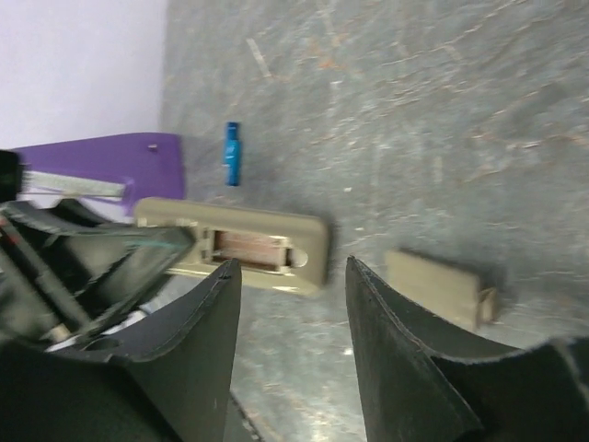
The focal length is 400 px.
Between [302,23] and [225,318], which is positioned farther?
[302,23]

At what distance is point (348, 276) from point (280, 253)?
0.108 meters

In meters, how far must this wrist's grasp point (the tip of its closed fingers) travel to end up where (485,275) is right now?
0.081

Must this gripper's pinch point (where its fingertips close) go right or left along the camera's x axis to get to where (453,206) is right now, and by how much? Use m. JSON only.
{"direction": "right", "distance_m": 0.071}

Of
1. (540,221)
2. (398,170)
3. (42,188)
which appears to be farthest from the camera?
(42,188)

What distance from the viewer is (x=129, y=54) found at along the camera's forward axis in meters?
0.664

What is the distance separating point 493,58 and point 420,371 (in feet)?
0.486

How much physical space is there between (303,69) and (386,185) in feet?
0.400

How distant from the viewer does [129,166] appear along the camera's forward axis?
0.510 metres

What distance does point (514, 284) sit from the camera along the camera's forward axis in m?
0.152

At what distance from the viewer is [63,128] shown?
2.105 ft

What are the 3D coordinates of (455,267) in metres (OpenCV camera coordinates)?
(0.071, 0.021, 0.175)

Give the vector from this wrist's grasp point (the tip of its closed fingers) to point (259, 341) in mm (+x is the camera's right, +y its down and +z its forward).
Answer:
(-29, 84, 187)

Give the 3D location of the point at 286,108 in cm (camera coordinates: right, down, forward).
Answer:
(-0.6, -8.6, 30.3)

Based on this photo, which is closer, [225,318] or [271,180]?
[225,318]

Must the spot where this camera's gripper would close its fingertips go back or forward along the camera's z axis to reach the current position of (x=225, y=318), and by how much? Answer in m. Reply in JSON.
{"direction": "back", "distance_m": 0.035}

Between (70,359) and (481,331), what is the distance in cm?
16.1

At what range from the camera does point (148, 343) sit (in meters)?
0.073

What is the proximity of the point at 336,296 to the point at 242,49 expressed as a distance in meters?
0.259

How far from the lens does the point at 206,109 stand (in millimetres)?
460

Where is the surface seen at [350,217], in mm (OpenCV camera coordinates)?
(33, -2, 237)

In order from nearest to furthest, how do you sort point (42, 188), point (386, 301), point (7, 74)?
point (386, 301) < point (42, 188) < point (7, 74)

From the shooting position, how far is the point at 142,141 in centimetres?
53.6

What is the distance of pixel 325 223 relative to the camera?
250mm

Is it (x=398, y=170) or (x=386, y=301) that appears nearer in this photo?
(x=386, y=301)

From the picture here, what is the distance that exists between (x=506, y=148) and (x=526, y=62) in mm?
33

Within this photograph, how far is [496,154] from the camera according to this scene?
0.160 metres
